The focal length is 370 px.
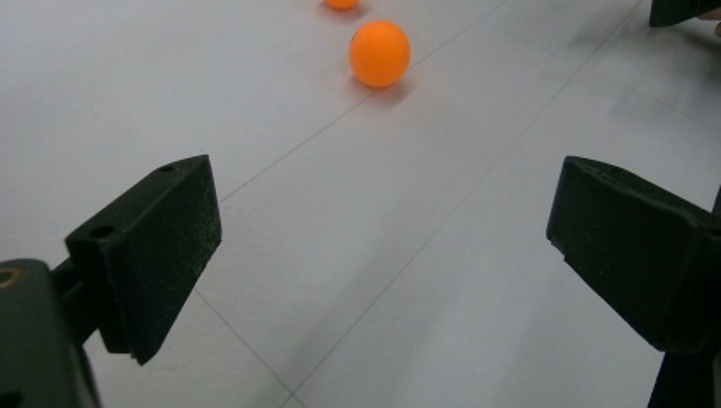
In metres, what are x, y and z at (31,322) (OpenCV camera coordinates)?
(-0.046, 0.016, 0.051)

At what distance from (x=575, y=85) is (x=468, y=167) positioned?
0.429 feet

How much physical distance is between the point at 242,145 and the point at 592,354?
20.1cm

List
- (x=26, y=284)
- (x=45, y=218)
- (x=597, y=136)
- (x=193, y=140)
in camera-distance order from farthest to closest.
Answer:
(x=597, y=136) > (x=193, y=140) > (x=45, y=218) > (x=26, y=284)

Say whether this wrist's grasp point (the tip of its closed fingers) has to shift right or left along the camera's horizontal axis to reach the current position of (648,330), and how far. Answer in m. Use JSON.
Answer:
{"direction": "right", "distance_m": 0.049}

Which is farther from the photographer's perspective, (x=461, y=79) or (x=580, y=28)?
(x=580, y=28)

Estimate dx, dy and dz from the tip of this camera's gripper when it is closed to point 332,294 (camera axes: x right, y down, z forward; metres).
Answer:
(-0.017, 0.045, 0.056)

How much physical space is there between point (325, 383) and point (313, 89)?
0.180m

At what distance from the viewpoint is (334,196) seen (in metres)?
0.195

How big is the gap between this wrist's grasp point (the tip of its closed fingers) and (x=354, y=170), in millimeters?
100

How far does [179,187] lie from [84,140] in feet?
0.572

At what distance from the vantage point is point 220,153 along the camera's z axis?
20.6 cm

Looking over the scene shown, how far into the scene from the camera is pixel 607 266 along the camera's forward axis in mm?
77

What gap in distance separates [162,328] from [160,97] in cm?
20.1

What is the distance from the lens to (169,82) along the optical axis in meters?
0.238

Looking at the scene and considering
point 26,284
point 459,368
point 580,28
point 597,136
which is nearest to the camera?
point 26,284

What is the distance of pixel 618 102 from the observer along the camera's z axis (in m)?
0.264

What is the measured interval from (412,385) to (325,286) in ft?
0.177

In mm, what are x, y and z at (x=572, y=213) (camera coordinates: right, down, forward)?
(50, 2, 87)

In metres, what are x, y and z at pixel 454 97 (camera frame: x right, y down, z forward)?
(0.065, -0.073, 0.252)

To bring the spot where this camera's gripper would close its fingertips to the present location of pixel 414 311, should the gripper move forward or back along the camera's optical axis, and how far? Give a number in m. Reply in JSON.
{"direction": "forward", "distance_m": 0.054}

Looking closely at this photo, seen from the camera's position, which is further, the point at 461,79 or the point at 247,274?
the point at 461,79

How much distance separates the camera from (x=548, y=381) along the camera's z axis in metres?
0.149

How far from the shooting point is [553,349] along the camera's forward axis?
157 mm

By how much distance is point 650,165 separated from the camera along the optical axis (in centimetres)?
22.9

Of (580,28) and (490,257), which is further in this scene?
(580,28)

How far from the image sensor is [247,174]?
0.653 feet
